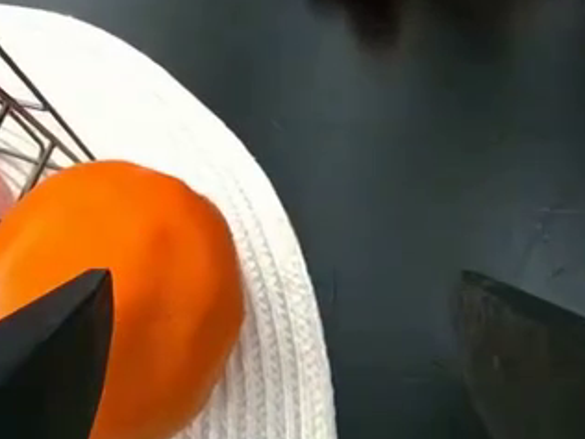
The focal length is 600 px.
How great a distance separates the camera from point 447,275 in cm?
17.6

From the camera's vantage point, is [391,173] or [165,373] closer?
[165,373]

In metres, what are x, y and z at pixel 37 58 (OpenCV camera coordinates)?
(-0.105, -0.066, 0.233)

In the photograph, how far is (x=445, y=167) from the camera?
0.185m

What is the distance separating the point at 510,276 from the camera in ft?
0.565

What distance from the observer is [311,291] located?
0.597ft

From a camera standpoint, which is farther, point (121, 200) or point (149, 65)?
point (149, 65)

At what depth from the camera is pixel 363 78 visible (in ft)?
0.658

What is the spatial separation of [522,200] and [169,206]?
10.1 centimetres

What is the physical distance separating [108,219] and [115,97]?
0.098 m

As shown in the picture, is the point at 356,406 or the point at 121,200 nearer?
the point at 121,200

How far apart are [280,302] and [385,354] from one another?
0.033m

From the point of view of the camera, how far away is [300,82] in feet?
0.673

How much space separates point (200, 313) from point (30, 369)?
0.068m

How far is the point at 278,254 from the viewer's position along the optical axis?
18.7cm

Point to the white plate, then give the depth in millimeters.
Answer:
(261, 313), 182 millimeters

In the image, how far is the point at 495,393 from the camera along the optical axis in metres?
0.096

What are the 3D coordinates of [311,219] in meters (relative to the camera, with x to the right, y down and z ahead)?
(0.005, 0.000, 0.189)
